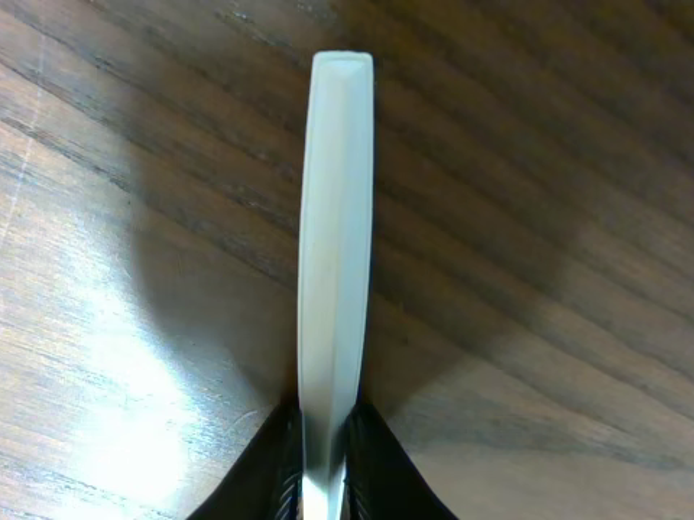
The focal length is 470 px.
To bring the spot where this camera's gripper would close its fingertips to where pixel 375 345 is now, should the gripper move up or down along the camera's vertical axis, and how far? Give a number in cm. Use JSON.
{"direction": "up", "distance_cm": 1.8}

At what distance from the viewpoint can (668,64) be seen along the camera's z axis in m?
0.07

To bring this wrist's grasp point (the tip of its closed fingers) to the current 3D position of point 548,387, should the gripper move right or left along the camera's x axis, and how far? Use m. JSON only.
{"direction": "right", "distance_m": 0.046}

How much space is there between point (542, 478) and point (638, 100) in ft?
0.27

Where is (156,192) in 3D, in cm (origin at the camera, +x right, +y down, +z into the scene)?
(-2.9, -1.0, 7.1)

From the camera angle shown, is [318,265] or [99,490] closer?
[318,265]

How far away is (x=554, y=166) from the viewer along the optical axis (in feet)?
0.24

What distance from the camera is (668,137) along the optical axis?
71 mm

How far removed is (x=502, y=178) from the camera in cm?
7.3

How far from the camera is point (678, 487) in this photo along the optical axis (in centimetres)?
11.1

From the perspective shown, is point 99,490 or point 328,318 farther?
point 99,490

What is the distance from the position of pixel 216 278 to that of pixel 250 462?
30mm

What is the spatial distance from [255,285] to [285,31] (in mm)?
40

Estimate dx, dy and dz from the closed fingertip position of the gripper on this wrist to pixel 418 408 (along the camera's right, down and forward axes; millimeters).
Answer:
(21, -4, 0)

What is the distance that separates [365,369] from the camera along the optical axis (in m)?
0.09

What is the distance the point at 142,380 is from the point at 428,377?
55mm

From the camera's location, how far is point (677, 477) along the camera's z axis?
109 mm

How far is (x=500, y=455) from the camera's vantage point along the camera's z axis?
10.3 centimetres

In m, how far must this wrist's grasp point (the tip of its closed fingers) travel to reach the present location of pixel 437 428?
0.03

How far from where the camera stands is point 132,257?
0.08 meters

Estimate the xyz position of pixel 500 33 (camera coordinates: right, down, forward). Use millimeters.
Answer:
(20, -30, 63)

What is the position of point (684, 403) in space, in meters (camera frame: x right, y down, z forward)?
(0.068, 0.029, 0.098)

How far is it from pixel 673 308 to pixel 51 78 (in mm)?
107
